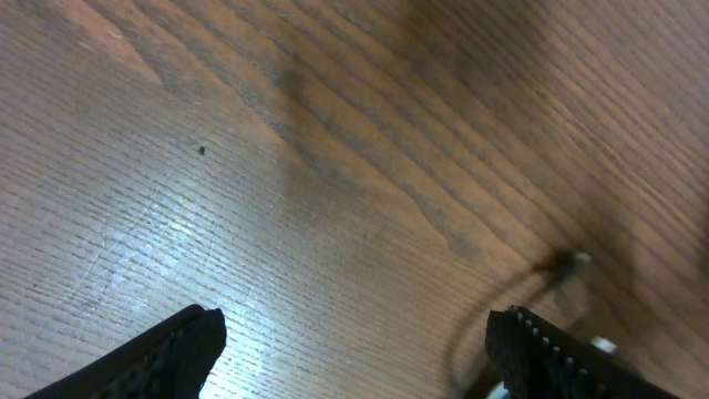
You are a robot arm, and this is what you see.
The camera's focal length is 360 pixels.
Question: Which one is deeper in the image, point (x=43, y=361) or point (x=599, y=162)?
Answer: Point (x=599, y=162) sits farther back.

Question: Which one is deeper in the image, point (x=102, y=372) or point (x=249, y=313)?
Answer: Point (x=249, y=313) sits farther back.

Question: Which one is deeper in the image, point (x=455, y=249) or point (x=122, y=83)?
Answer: Point (x=455, y=249) sits farther back.

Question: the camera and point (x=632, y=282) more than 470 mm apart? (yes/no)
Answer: No

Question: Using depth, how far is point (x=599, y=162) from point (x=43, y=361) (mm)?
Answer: roughly 311 mm

